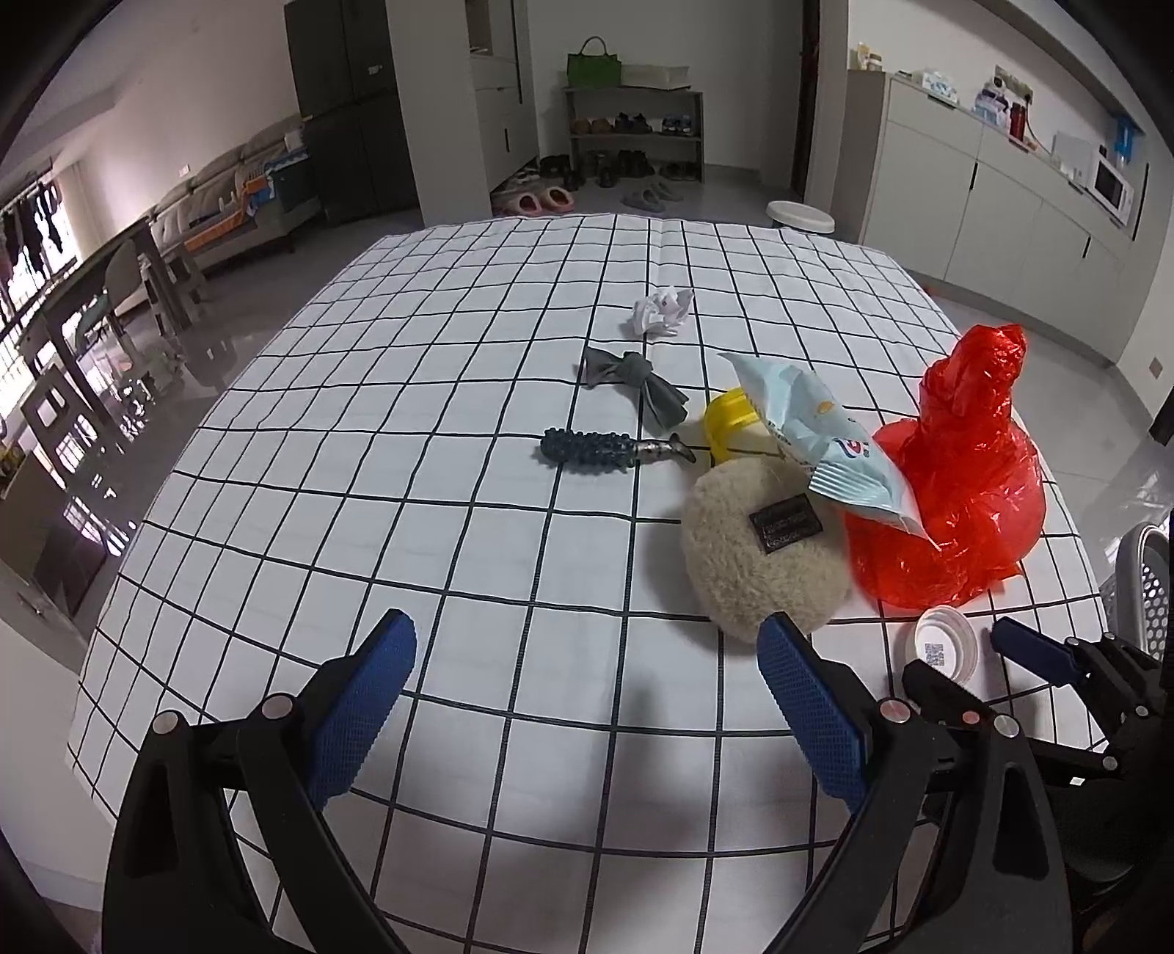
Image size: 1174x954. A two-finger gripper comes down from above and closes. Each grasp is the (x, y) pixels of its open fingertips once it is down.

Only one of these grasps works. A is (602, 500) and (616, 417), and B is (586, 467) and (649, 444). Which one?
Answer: A

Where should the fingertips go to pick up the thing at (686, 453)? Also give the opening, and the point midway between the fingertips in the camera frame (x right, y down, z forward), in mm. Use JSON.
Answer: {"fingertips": [[614, 483], [621, 430]], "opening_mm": 35, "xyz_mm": [15, -18, 222]}

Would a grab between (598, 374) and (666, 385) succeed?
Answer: No

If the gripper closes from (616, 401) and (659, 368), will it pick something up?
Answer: Yes

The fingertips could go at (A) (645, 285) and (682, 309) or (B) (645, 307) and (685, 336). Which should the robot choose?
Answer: B

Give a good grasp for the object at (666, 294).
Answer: [[618, 335], [709, 307]]

